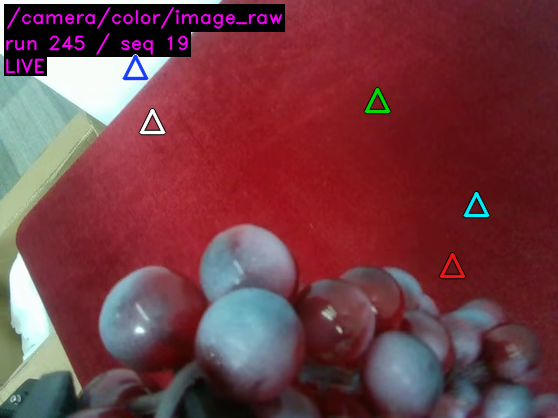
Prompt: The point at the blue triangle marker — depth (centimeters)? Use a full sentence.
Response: Judging by eye, the point at the blue triangle marker is 52.9 centimetres from the camera.

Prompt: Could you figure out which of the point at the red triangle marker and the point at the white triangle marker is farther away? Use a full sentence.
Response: In this photo, of the point at the red triangle marker and the point at the white triangle marker, the more distant one is the point at the white triangle marker.

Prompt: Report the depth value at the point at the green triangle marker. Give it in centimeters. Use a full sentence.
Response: The camera depth at the point at the green triangle marker is 40.2 centimetres.

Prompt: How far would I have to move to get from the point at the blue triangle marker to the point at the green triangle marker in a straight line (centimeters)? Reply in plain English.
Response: Straight-line distance, the point at the blue triangle marker to the point at the green triangle marker: 25.7 centimetres.

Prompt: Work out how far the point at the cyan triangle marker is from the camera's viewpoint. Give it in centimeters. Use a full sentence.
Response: The point at the cyan triangle marker is at a depth of 36.0 centimetres.

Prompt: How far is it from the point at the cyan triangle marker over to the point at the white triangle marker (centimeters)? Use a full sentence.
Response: Going straight from the point at the cyan triangle marker to the point at the white triangle marker covers 26.5 centimetres.

